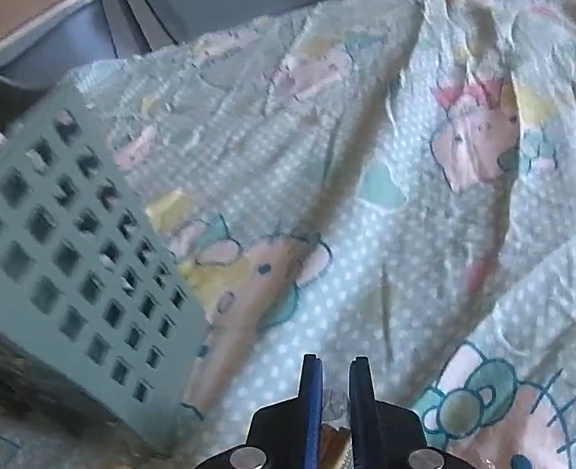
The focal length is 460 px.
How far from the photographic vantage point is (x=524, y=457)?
0.113m

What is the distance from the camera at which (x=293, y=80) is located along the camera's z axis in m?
0.343

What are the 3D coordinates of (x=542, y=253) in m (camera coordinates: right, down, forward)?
(0.102, 0.007, 0.162)

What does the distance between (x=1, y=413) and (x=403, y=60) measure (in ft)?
1.140

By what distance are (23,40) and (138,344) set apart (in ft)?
2.156

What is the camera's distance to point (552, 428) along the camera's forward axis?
11.5 cm

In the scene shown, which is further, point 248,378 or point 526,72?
point 526,72

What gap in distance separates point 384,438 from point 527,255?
117 millimetres

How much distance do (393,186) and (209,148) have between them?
0.144 m

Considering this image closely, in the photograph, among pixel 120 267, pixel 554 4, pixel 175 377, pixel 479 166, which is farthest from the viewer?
pixel 554 4

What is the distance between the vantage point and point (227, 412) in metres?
0.159

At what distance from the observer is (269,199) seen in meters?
0.247

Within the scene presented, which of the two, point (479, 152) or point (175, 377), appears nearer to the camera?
point (175, 377)

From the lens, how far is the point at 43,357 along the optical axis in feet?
0.366

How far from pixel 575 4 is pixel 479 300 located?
0.352 metres

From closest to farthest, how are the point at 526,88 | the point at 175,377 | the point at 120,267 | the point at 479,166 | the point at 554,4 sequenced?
the point at 120,267
the point at 175,377
the point at 479,166
the point at 526,88
the point at 554,4

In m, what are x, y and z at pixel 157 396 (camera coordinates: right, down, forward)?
(-0.051, 0.060, 0.160)

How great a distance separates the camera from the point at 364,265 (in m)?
0.190

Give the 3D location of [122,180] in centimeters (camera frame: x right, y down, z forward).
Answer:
(-5.9, -1.9, 15.3)

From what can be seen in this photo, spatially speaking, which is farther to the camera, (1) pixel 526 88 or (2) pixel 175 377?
(1) pixel 526 88

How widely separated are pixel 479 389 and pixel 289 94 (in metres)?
0.255

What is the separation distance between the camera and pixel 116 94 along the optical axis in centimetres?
47.3

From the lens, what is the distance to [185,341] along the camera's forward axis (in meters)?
0.183
